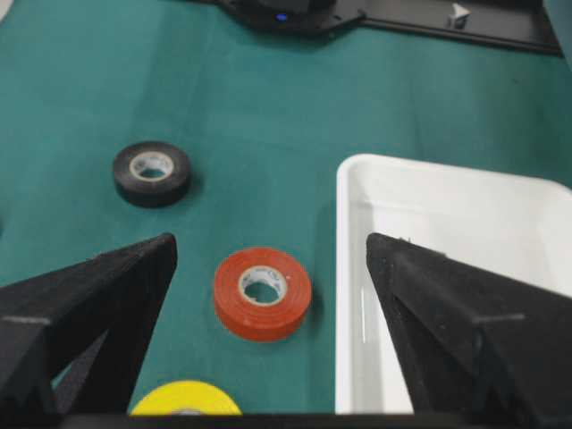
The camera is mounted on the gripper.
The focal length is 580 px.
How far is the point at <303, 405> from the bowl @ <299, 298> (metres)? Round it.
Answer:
I can't answer that: there isn't a bowl in the photo.
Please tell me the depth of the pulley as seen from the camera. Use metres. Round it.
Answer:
I can't answer that: there isn't a pulley in the photo.
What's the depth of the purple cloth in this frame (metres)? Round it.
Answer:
I can't tell, because I don't see any purple cloth.
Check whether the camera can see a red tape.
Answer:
yes
